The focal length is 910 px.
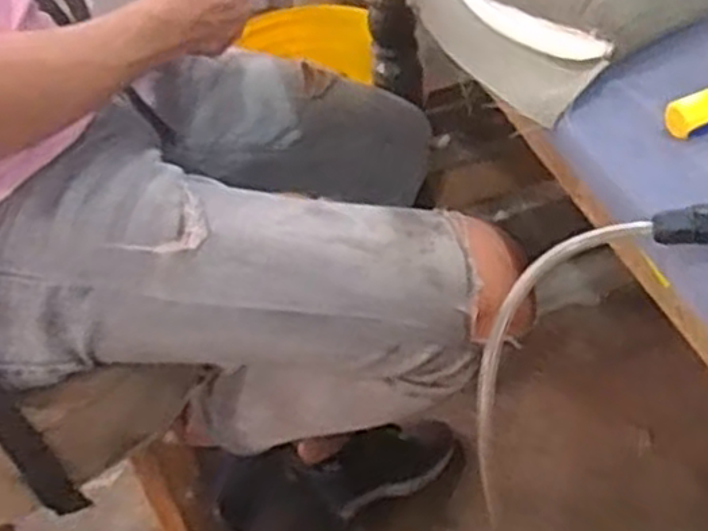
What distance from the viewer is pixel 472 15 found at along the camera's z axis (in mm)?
721

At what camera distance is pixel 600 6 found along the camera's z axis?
64.1 centimetres

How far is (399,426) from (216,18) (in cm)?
65.5

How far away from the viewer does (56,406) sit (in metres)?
0.766

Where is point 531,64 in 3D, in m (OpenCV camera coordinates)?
(0.133, -0.151, 0.662)

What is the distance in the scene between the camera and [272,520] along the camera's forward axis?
3.426 feet

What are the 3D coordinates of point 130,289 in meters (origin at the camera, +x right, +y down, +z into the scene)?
(-0.151, 0.014, 0.707)

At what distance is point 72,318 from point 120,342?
39 millimetres

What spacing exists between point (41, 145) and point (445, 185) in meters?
0.955

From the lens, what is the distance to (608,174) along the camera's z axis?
1.850 feet

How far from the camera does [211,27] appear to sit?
81.2cm

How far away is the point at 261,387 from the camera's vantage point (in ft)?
2.907

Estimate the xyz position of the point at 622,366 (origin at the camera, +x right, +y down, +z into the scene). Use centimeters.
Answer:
(43.8, 16.6, 144.7)

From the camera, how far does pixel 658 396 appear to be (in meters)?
1.418

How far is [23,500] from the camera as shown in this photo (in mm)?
789
